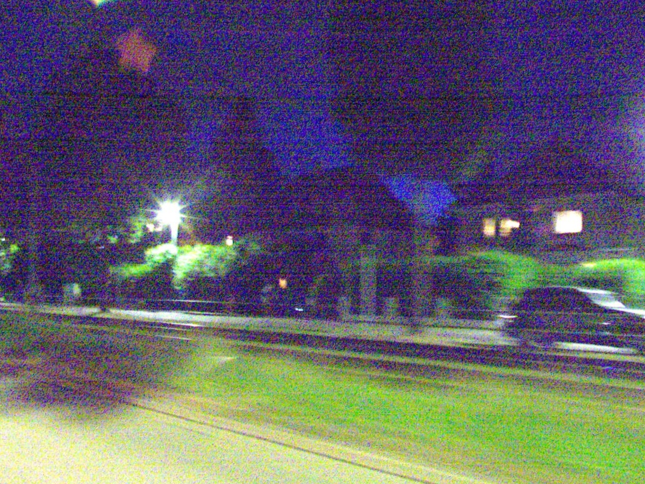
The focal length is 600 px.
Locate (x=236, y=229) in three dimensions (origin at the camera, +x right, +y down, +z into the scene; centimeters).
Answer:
(-772, -103, 5495)

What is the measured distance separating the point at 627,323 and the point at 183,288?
27585mm

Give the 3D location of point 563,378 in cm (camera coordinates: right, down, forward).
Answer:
(405, 223, 971)

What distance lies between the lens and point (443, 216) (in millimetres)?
65431

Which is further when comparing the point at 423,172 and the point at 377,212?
the point at 377,212

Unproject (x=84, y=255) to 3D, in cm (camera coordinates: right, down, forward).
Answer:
(-1876, 108, 4881)

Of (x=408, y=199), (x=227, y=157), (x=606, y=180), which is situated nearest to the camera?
(x=408, y=199)

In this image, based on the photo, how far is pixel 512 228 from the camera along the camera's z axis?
33.5 m

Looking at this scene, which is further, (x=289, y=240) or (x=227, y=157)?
(x=227, y=157)

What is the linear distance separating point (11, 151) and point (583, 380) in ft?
151

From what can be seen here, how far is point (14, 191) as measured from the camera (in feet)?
144

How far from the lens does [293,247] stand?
40.1 m

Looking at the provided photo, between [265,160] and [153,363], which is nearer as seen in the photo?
[153,363]

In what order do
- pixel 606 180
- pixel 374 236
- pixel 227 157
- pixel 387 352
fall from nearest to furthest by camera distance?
1. pixel 387 352
2. pixel 606 180
3. pixel 374 236
4. pixel 227 157

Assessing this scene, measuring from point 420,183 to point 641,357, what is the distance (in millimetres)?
7986

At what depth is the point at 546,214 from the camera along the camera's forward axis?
31.9m

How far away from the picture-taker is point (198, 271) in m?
35.8

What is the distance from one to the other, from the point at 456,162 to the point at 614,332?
6218mm

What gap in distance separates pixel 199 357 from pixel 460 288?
17.0 metres

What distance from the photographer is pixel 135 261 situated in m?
53.2

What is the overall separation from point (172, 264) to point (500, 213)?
2039 centimetres

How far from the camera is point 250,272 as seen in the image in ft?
116

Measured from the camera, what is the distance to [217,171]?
2130 inches
